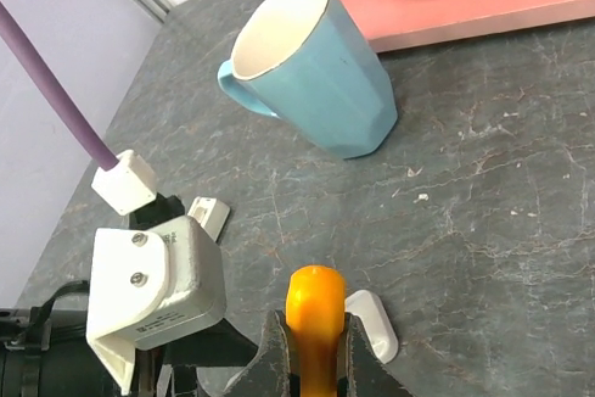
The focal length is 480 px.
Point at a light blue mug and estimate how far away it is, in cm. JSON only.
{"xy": [301, 66], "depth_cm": 28.4}
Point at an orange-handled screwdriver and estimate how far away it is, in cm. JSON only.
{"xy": [318, 288], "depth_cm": 12.0}
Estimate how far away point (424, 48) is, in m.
0.38
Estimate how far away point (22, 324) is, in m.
0.22
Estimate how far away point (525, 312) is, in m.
0.25
